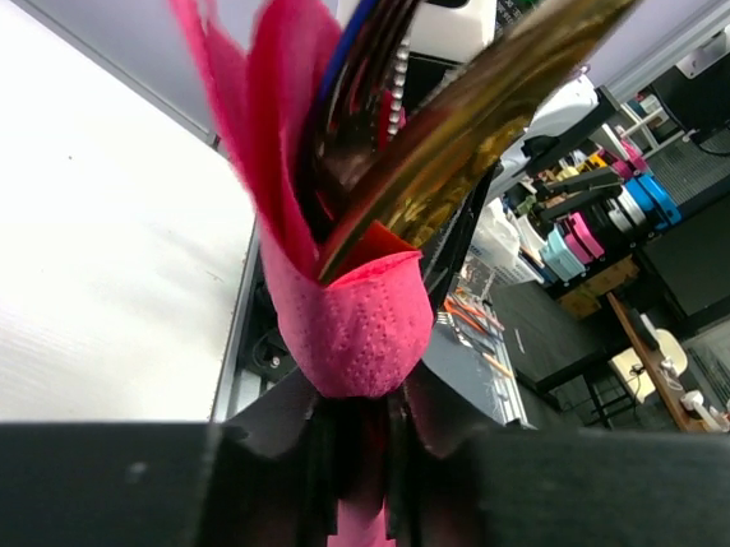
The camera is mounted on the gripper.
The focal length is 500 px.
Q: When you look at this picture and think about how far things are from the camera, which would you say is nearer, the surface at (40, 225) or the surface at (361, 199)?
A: The surface at (361, 199).
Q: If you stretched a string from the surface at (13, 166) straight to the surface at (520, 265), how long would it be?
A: Roughly 931 mm.
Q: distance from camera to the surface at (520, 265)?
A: Roughly 1097 mm.
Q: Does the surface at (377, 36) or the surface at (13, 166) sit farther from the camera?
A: The surface at (13, 166).
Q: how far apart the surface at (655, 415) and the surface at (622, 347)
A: Roughly 584 mm.
